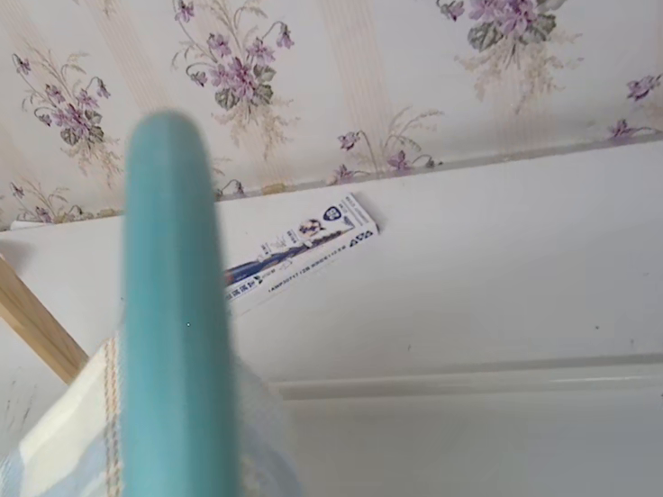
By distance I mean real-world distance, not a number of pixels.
> How far does the point at (x=573, y=197) sit from the point at (x=648, y=383)?
The 3D distance between the point at (x=648, y=383) and the point at (x=573, y=197) comes to 6.3 inches.
> I'd like to know which is nearer the camera: the point at (x=493, y=465) or the point at (x=520, y=266).
For the point at (x=493, y=465) versus the point at (x=520, y=266), closer to the camera is the point at (x=493, y=465).
> Could you estimate how far the point at (x=483, y=427) is from the camera?
The photo places the point at (x=483, y=427) at a depth of 17.5 inches.
> The point at (x=573, y=197) is how far from the camera?
The point at (x=573, y=197) sits 21.6 inches from the camera.
